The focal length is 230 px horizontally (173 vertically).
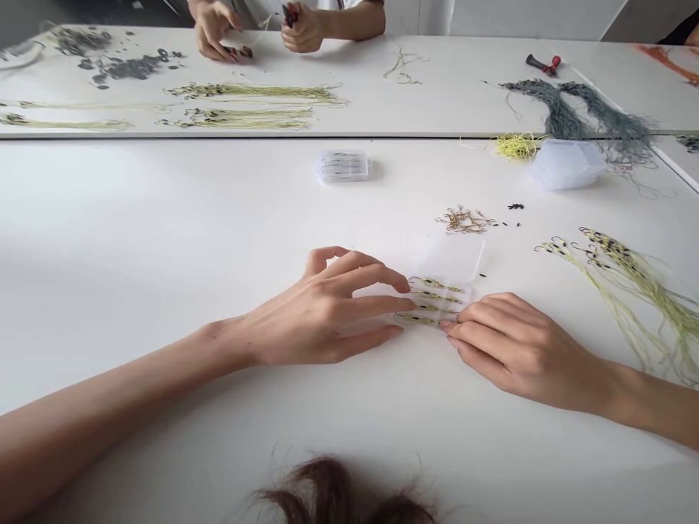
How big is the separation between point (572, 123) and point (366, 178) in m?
0.38

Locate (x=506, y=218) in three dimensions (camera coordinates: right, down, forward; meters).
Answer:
(0.200, -0.075, 0.256)

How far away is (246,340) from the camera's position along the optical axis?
179mm

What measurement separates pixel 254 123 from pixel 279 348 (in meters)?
0.43

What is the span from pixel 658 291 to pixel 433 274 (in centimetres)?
25.2

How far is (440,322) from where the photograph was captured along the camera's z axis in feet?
0.66

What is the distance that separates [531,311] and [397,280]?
11.7 cm

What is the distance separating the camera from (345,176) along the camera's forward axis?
31.5 cm

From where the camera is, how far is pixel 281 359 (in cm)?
17.7

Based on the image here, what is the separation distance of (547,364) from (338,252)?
188 millimetres

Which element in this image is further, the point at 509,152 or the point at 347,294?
the point at 509,152

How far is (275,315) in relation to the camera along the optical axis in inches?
6.98

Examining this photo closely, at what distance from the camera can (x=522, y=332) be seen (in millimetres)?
136

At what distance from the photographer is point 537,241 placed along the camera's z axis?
0.23 metres

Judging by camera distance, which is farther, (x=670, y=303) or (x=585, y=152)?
(x=585, y=152)

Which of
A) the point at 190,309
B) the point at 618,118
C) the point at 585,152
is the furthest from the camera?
the point at 190,309

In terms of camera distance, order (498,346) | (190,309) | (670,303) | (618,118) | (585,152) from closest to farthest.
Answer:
(498,346) < (670,303) < (585,152) < (618,118) < (190,309)

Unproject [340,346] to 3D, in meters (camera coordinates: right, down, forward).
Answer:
(-0.005, 0.083, 0.178)

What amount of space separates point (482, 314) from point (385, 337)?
8.3 cm

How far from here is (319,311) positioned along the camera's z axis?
16.0 cm

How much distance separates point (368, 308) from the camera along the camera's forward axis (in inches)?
6.83

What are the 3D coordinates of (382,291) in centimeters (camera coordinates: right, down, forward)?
(3.2, 3.7, 21.7)

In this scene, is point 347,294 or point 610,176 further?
point 610,176
